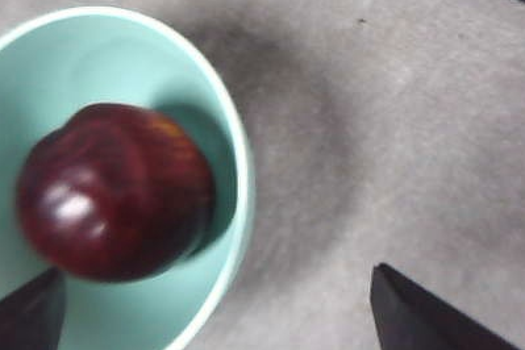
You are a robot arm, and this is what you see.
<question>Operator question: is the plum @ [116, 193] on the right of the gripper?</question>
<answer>Nope.</answer>
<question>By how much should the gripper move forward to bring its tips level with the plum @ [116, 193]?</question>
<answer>0.050 metres.</answer>
